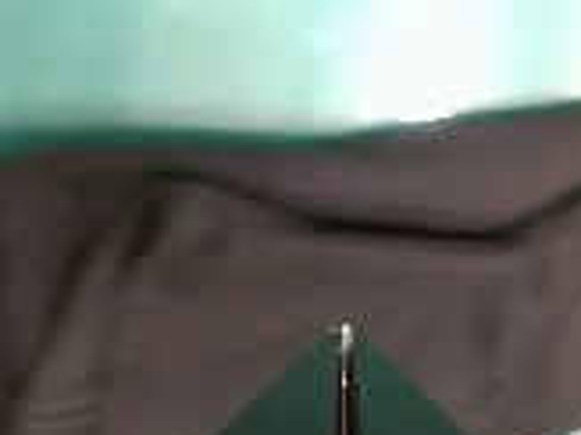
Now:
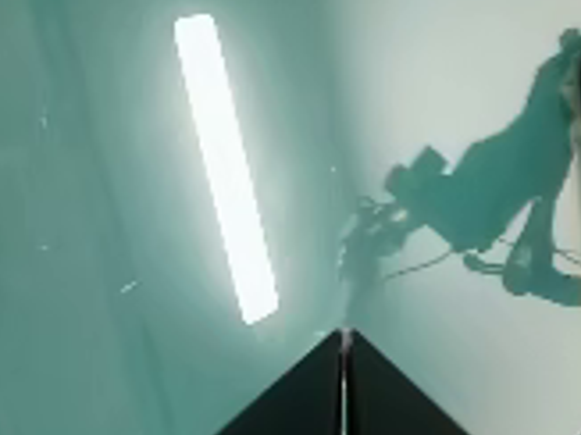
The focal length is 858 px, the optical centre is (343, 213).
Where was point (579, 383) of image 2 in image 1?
out of view
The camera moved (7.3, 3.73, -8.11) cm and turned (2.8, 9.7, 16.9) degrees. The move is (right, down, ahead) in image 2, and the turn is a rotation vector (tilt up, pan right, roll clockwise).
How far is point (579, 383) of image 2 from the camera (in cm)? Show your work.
Match in image 1: out of view, so can't triangulate
Estimated depth ≈ 85.0 cm
